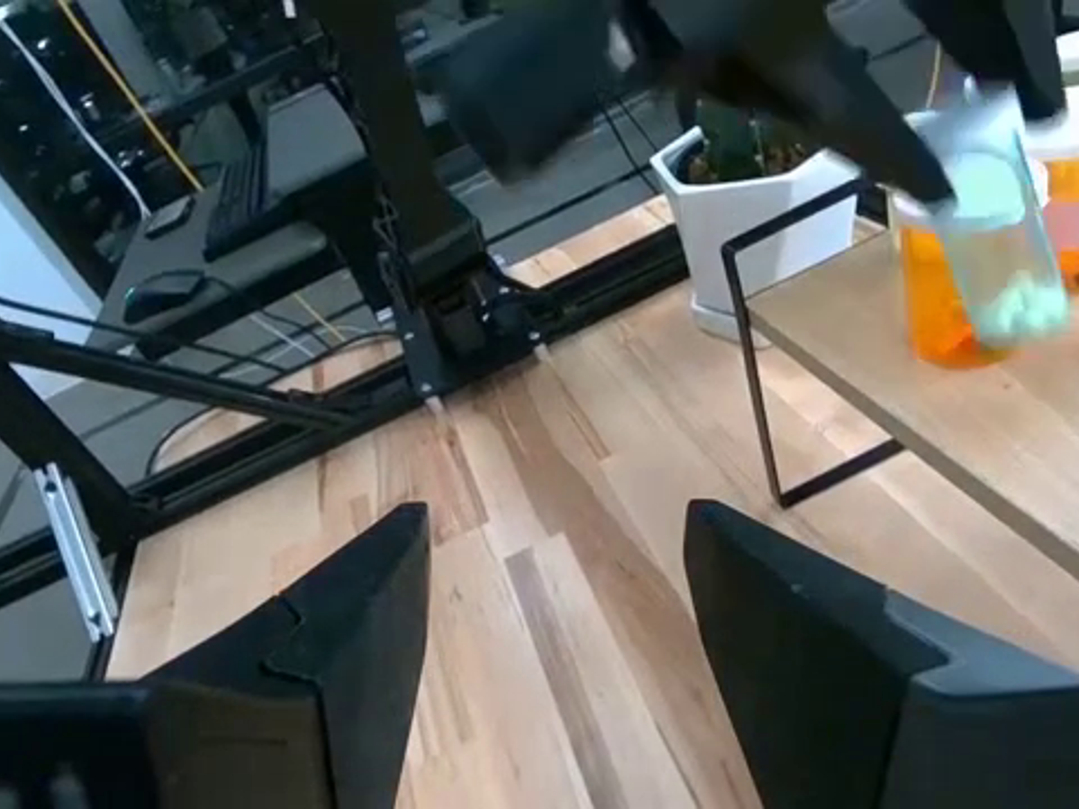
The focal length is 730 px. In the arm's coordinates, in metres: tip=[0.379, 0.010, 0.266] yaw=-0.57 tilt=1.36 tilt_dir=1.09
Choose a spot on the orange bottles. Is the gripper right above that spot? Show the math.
Orange bottles: at (938, 304)
Going straight down, the gripper lands: below the picture
Error right in the picture ≈ 0.125 m
Error up in the picture ≈ 0.161 m
Picture right, in the arm's axes = (cos(yaw), sin(yaw)) = (cos(-0.57), sin(-0.57)) = (0.842, -0.540)
Picture up, in the arm's axes = (-sin(yaw), cos(yaw)) = (0.540, 0.842)
Move = error right × picture right + error up × picture up = 0.125 × (0.842, -0.540) + 0.161 × (0.540, 0.842) = (0.192, 0.068) m
Target = tip + move = (0.379, 0.010) + (0.192, 0.068) = (0.571, 0.078) m
Distance to move = √(0.192² + 0.068²) = 0.204 m
Lined up (within 0.02 m)? 0.204 ≥ 0.02, so no
